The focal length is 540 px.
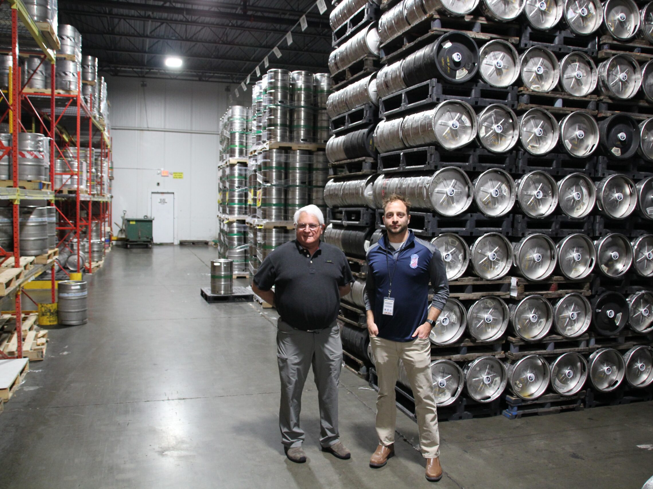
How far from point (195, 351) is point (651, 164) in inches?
238

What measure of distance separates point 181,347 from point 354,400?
120 inches

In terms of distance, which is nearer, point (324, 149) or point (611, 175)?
point (611, 175)

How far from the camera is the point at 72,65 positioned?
11608mm

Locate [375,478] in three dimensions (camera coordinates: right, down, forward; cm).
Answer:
(36, 173, 400)

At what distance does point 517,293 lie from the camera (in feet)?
17.4

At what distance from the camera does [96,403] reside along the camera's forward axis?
215 inches

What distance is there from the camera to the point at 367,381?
6276 millimetres

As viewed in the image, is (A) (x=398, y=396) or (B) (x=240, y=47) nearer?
(A) (x=398, y=396)

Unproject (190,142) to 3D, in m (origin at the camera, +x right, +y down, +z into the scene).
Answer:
(-6.68, -5.05, 27.04)

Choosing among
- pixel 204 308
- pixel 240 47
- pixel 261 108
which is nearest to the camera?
pixel 204 308

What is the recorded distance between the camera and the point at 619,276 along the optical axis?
18.4ft

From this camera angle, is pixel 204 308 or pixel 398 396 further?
pixel 204 308

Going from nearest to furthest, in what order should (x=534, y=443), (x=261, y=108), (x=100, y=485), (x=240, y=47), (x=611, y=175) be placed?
(x=100, y=485), (x=534, y=443), (x=611, y=175), (x=261, y=108), (x=240, y=47)

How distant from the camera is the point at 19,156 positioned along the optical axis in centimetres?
795

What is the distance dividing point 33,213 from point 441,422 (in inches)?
242

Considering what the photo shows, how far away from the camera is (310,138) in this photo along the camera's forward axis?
1102cm

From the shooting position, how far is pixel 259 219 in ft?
39.0

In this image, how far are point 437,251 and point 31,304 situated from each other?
907 cm

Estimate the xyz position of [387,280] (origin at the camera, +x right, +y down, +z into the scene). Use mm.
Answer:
(458, 268, 4053)

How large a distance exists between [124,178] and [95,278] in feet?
43.7

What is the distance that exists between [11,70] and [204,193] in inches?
794

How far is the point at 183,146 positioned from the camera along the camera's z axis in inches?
1059
